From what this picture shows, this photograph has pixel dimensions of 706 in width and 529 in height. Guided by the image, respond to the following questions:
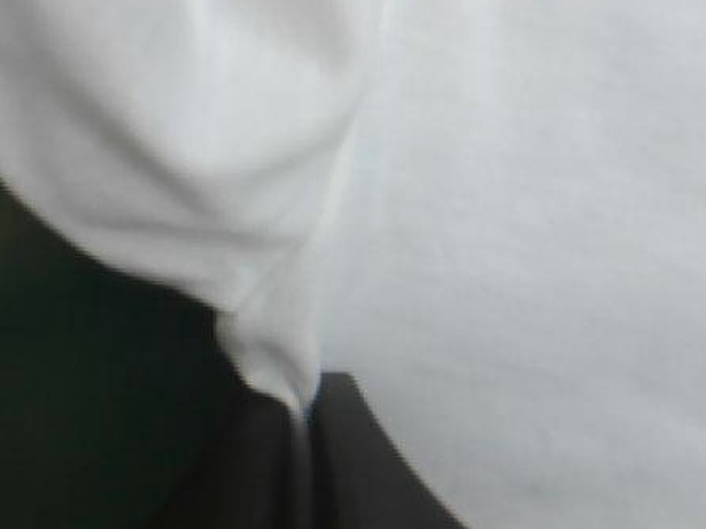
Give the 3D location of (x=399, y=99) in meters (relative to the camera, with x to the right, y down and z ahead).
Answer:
(0.007, -0.024, 0.112)

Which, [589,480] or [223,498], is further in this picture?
[589,480]

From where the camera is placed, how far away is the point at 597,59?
113 millimetres

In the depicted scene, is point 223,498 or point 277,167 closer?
point 223,498

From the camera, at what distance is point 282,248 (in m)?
0.11

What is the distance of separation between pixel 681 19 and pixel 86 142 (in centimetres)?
8.5

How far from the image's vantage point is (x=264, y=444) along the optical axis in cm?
9.4

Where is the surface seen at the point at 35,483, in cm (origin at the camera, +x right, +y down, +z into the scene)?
(-4.9, 3.4, 12.1)

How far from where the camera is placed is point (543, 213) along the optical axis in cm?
11.6

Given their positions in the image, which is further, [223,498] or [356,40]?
[356,40]

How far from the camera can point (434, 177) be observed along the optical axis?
0.375 feet

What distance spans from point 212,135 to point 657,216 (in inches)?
2.57

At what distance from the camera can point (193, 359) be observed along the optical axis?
0.12m

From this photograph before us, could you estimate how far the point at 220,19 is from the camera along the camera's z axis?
107mm

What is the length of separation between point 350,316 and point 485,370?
2.2cm

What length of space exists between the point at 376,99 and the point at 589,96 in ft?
0.10

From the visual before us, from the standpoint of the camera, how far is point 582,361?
12.2 cm

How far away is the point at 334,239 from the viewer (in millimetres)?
115

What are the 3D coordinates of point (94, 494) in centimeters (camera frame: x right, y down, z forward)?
(-4.0, 3.6, 12.3)

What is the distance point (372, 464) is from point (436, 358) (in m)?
0.03

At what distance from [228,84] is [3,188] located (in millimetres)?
35
